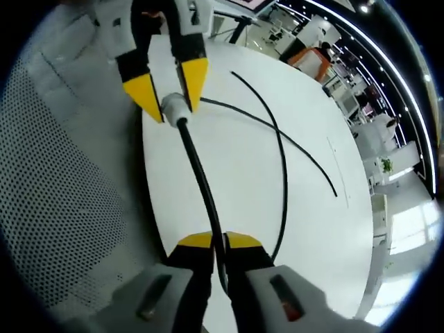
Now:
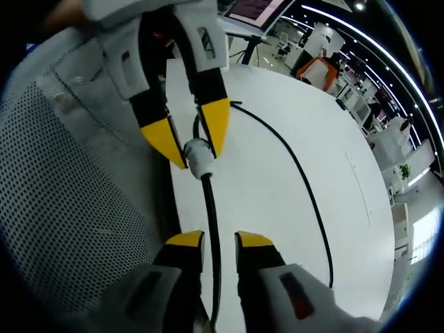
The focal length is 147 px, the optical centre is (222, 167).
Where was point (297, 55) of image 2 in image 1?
[289, 42]
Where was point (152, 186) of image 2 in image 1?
[127, 162]
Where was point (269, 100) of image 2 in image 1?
[253, 80]
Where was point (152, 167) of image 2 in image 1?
[129, 142]
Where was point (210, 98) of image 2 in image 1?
moved
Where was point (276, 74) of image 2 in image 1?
[264, 56]
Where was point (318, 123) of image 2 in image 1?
[302, 107]
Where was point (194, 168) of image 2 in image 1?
moved
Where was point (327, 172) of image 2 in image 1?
[309, 155]
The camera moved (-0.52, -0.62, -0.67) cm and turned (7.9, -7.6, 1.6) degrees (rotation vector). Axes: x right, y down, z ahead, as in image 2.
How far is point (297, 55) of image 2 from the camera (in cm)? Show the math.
In image 1: (289, 42)
Lens distortion: too large to triangulate
Estimated depth ≈ 266.5 cm
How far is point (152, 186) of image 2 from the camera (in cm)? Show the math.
In image 1: (127, 162)
Lens distortion: too large to triangulate
Estimated depth ≈ 19.3 cm
